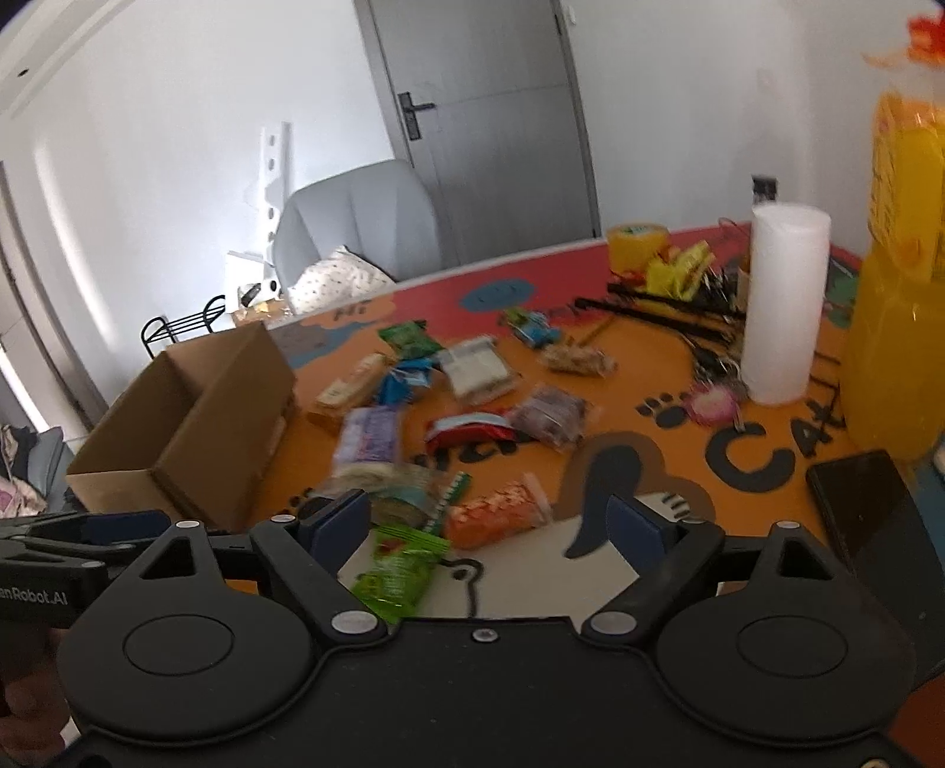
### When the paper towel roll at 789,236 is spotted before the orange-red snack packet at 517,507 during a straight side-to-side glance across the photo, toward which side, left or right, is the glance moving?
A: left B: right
A

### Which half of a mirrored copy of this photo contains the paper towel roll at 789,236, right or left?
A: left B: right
A

